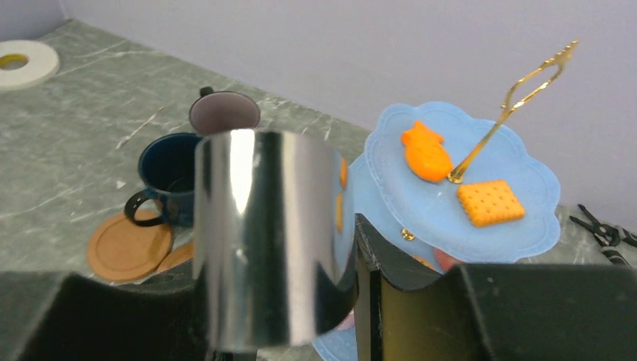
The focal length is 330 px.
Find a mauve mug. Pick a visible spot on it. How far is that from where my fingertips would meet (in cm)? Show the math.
Where the fingertips would meet: pixel (311, 220), depth ≈ 14.9 cm
Mauve mug: pixel (224, 110), depth ≈ 45.5 cm
Forward = object depth − fingertip depth = 45.5 − 14.9 = 30.6 cm
Right of the fingertips ≈ -13.4 cm
Down from the fingertips ≈ -11.4 cm
Straight-line distance = √(forward² + right² + down²) = √(30.6² + (-13.4)² + (-11.4)²) = 35.3 cm
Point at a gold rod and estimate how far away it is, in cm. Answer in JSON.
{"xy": [560, 58], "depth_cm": 17.7}
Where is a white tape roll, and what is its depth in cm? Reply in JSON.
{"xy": [29, 59], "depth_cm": 52.7}
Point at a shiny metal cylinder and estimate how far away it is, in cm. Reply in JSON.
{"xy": [275, 270], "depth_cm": 7.4}
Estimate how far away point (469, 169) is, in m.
0.264
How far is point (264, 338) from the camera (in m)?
0.069
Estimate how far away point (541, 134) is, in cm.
48.0
